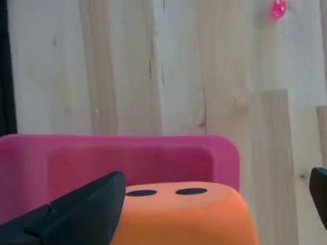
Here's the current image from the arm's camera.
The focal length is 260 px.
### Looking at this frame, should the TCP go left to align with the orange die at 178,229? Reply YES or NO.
YES

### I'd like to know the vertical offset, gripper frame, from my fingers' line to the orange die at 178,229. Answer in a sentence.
Shift 15 mm down to line up.

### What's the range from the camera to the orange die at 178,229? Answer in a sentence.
Its depth is about 104 mm.

